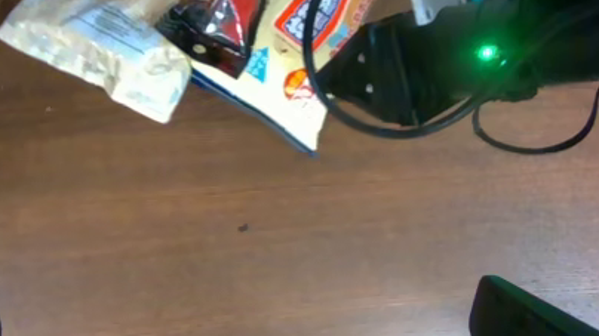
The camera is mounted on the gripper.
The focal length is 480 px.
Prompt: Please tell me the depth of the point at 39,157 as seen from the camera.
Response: 370 mm

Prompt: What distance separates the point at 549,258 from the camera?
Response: 456 mm

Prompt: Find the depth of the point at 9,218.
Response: 362 mm

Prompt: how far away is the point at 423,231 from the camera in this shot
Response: 434 mm

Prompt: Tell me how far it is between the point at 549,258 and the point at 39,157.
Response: 446 mm

